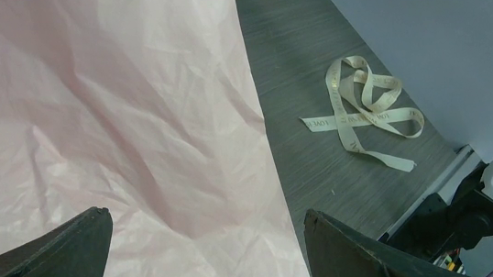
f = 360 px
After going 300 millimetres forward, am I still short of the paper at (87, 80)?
no
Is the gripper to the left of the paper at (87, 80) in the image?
no
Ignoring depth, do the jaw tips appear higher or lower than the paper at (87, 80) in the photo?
lower
